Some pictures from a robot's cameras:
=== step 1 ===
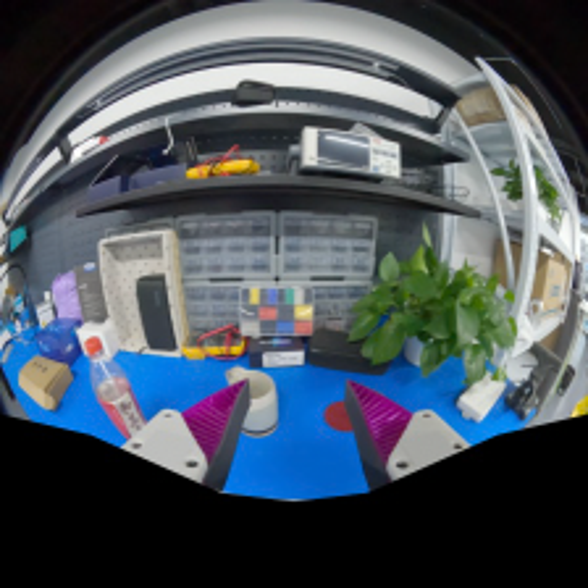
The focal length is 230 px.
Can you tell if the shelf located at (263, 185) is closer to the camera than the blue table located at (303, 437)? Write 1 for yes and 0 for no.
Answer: 0
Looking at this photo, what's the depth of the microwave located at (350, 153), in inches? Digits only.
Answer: 15.1
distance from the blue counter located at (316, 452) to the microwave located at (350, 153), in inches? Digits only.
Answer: 22.0
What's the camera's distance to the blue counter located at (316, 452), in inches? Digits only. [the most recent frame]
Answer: 12.8
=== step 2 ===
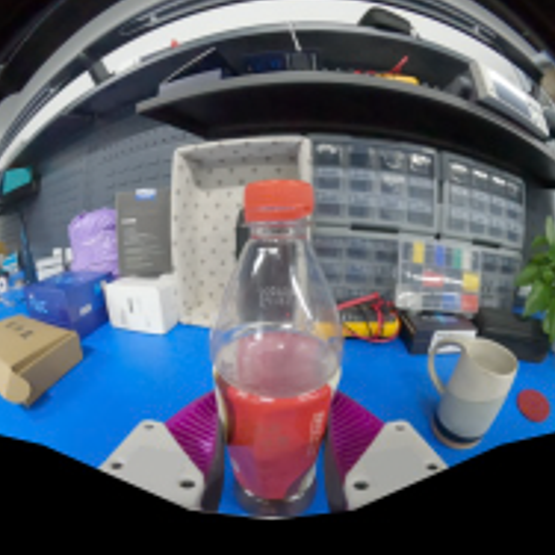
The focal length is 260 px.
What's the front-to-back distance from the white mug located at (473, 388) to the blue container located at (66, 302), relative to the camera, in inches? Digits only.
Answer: 7.7
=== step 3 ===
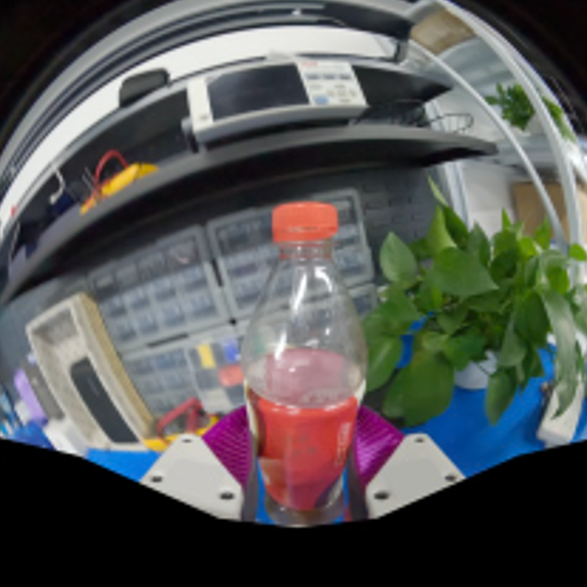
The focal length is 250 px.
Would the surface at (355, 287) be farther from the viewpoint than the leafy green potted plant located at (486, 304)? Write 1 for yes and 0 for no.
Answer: 1
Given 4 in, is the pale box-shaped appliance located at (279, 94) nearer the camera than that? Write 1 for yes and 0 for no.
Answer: 0
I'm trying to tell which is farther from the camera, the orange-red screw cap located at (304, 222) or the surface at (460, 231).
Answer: surface at (460, 231)
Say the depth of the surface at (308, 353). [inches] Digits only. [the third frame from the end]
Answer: 22.3
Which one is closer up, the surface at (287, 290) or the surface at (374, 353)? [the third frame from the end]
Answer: surface at (374, 353)
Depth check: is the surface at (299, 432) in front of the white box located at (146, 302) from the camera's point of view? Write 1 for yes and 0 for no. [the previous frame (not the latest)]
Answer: 1
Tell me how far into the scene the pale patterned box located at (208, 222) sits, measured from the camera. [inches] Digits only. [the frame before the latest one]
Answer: 20.6
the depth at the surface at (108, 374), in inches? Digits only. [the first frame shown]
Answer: 8.7
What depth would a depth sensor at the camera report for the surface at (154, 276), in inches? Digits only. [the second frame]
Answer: 20.7
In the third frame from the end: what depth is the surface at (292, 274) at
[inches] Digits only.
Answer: 25.1
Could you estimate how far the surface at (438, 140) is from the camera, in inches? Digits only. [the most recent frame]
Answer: 11.4
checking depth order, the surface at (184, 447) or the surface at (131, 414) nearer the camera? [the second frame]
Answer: surface at (184, 447)
